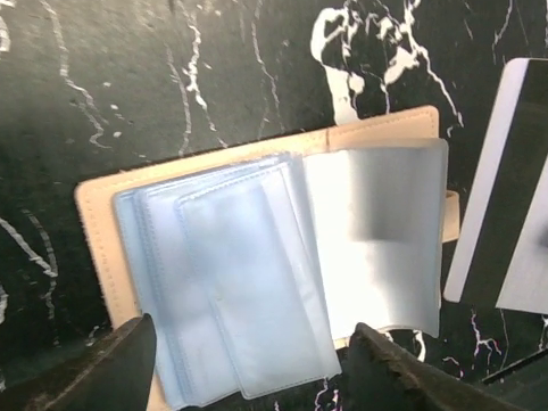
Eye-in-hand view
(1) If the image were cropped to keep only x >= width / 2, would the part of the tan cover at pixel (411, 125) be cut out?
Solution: no
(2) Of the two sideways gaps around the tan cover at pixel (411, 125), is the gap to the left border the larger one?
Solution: yes
